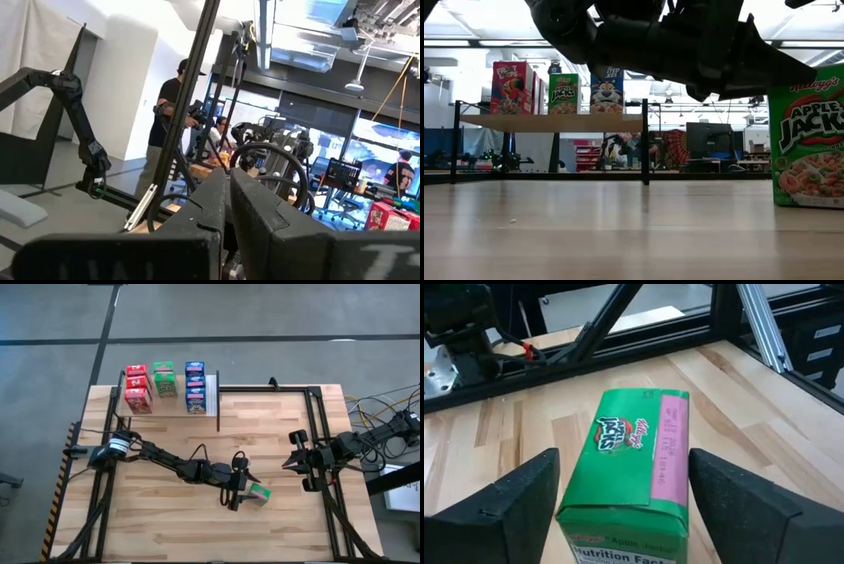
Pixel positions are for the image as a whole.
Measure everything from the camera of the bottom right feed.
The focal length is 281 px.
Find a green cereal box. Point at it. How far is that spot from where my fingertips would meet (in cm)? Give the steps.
Where the fingertips would meet: at (625, 460), depth: about 11.0 cm
Green cereal box: at (630, 465), depth: about 9.5 cm
Ahead = object depth - fingertip depth = 9.5 - 11.0 = -1.5 cm
Right of the fingertips: about 0.0 cm
Down from the fingertips: about -0.1 cm
Straight-line distance = sqrt(ahead^2 + right^2 + down^2) = sqrt((-1.5)^2 + 0.0^2 + (-0.1)^2) = 1.5 cm
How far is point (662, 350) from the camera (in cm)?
40.4
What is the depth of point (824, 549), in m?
0.050
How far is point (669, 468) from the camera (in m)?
0.092
